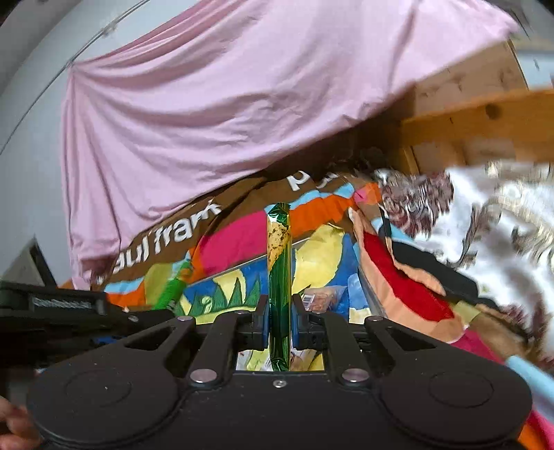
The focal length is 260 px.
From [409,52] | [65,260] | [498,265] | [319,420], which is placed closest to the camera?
[319,420]

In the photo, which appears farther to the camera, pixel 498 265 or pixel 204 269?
pixel 204 269

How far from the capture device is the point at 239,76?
503 millimetres

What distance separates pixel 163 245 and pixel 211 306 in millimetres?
218

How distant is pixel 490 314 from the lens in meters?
0.137

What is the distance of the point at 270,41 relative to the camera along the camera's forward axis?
0.453 m

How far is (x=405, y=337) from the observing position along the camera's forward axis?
0.076 m

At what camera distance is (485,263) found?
7.13 inches

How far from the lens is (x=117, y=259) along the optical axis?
55.2 centimetres

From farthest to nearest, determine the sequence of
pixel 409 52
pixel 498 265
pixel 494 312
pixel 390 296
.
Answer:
pixel 409 52 > pixel 390 296 > pixel 498 265 > pixel 494 312

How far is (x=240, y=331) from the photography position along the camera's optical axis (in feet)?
0.294

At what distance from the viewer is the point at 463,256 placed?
21.8 cm

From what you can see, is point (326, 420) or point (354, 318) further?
point (354, 318)

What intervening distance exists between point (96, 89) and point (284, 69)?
31.79 inches

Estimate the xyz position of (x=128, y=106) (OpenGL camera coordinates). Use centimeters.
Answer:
(-49.3, 43.2, -65.3)

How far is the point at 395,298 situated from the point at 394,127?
1.391 ft

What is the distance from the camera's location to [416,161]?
0.514 metres

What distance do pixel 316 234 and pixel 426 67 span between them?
0.396m

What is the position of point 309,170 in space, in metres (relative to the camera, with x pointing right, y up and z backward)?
(0.072, 0.173, -0.634)

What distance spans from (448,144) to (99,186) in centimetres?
104.8

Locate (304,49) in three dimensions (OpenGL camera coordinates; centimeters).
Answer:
(4.9, 39.3, -43.1)

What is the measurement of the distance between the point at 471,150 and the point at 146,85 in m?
0.850

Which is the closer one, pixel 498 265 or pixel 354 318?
pixel 498 265
